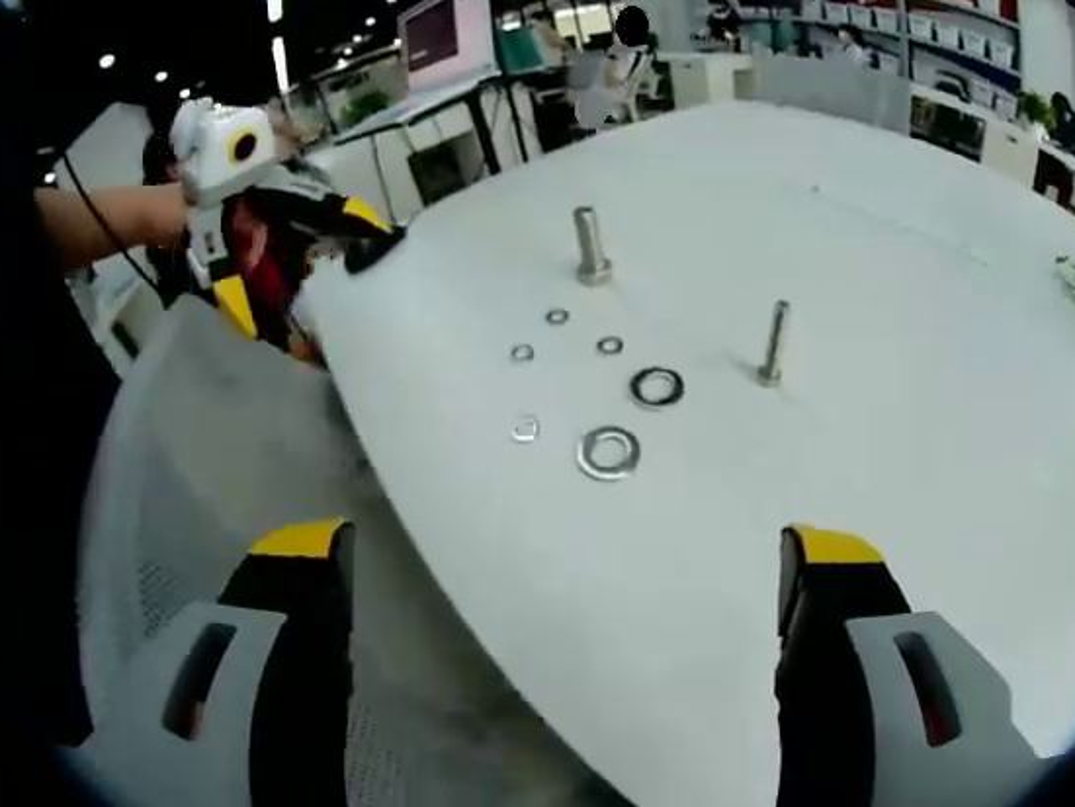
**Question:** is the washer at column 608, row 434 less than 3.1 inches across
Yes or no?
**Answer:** Yes

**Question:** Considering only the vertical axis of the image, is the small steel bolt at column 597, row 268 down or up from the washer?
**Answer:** up

